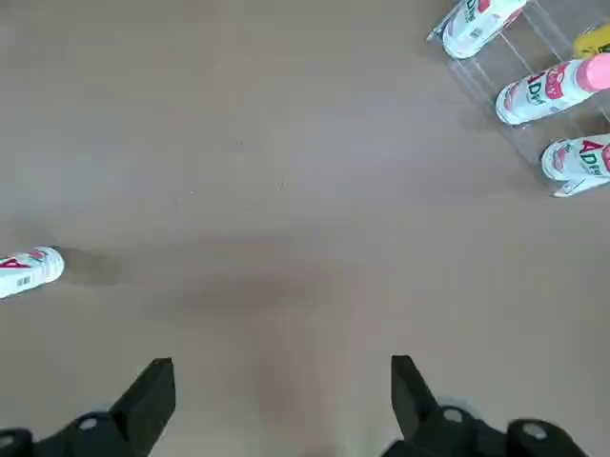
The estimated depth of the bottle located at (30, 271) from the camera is 59.3 centimeters.
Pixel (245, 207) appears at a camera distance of 64.9 centimeters.
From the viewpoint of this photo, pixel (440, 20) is 59.1 centimeters away.
